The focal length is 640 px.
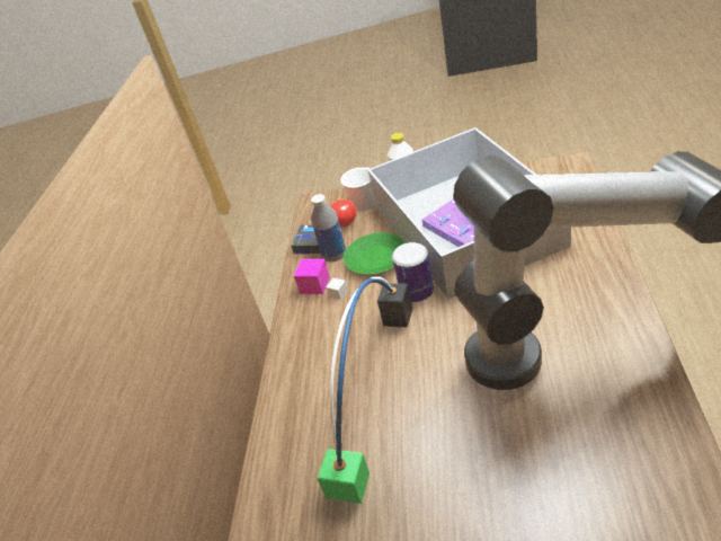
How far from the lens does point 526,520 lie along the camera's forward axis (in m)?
0.966

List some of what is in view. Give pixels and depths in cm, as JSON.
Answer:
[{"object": "bottle", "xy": [327, 230], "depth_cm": 146.6}, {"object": "block", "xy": [311, 276], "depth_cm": 141.4}, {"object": "cube", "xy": [337, 289], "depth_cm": 140.2}]

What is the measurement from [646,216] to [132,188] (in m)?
1.012

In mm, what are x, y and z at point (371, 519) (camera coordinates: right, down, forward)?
(17, 395, 1017)

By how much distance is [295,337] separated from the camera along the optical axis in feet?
4.460

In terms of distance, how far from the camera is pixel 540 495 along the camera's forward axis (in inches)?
39.03

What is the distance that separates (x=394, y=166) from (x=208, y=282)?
1.928ft

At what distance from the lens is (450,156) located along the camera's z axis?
1.642 m

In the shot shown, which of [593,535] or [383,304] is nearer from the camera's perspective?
[593,535]

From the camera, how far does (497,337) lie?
106.2 cm

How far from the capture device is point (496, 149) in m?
1.552

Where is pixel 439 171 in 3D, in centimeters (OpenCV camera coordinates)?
(20.6, -25.6, 165.8)

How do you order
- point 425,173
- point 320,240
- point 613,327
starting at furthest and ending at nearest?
1. point 425,173
2. point 320,240
3. point 613,327

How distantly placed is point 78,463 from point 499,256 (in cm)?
78.1

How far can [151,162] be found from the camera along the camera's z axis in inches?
58.10

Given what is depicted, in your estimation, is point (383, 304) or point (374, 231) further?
point (374, 231)

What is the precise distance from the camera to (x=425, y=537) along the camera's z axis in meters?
0.977

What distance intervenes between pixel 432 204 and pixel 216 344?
684 mm
